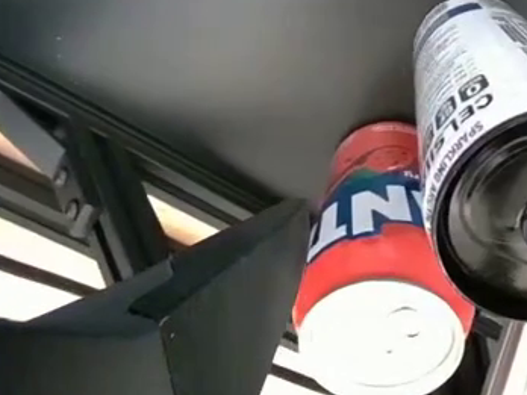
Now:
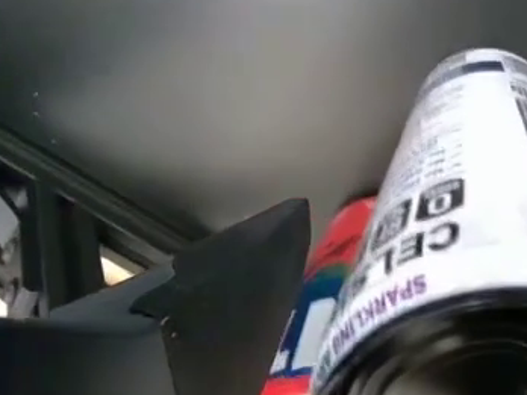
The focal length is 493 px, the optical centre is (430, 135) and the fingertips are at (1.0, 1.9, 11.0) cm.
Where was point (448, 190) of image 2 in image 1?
[475, 82]
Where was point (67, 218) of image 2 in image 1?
[106, 151]
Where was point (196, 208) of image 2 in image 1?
[220, 147]
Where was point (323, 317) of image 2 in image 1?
[364, 201]
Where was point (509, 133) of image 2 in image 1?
[503, 44]
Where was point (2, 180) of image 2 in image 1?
[39, 114]
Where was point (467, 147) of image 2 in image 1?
[477, 58]
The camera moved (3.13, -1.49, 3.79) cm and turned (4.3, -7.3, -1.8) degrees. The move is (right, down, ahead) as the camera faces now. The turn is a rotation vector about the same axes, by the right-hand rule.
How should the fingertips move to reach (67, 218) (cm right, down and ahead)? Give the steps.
Match in image 1: (106, 151)
Lens distortion: small
Corrected for the turn = (106, 151) rotated by (-4.3, 7.3, 1.8) degrees = (187, 177)
Disparity in x = 187 - 67 = 120 px
Pixels from centre = 187 - 430 = -243 px
Depth = (focal length × move right - pixels from centre × move ahead) / disparity = (493 × 3.13 - (-243) × 3.79) / 120 = (1543.09 - (-920.97)) / 120 = 2464.06 / 120 = 20.5 cm
Right of the camera ≈ -15.3 cm
Down from the camera ≈ 3.5 cm
From the fingertips = (right, down, depth) - fingertips = (-15.3, 3.5, 20.5) - (1.0, 1.9, 11.0) = (-16.3, 1.6, 9.5) cm
Between the fingers? no
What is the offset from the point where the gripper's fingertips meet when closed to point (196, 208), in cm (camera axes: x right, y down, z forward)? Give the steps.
Match in image 1: (220, 147)
Lens distortion: small
Corrected for the turn = (220, 147) rotated by (-4.3, 7.3, 1.8) degrees = (289, 177)
Disparity in x = 289 - 196 = 93 px
Pixels from centre = 289 - 430 = -141 px
Depth = (focal length × move right - pixels from centre × move ahead) / disparity = (493 × 3.13 - (-141) × 3.79) / 93 = (1543.09 - (-534.39)) / 93 = 2077.48 / 93 = 22.3 cm
Right of the camera = (x - centre x) × depth / focal length = (196 - 430) × 22.3 / 493 = -10.6 cm
Down from the camera = (y - centre y) × depth / focal length = (208 - 135) × 22.3 / 493 = 3.3 cm
From the fingertips = (right, down, depth) - fingertips = (-10.6, 3.3, 22.3) - (1.0, 1.9, 11.0) = (-11.6, 1.4, 11.3) cm
Between the fingers? no
